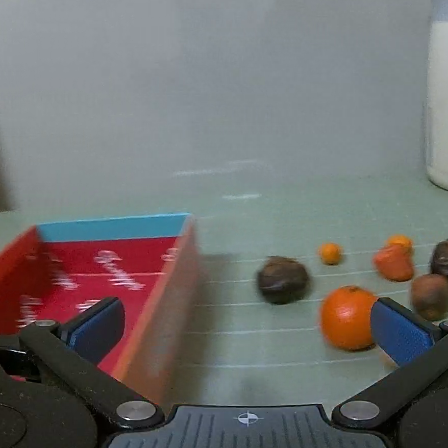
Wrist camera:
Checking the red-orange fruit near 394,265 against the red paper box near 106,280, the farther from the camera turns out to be the red paper box.
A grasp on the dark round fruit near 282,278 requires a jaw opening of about 4.1 centimeters.
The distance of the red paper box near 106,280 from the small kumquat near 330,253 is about 20.3 centimeters.
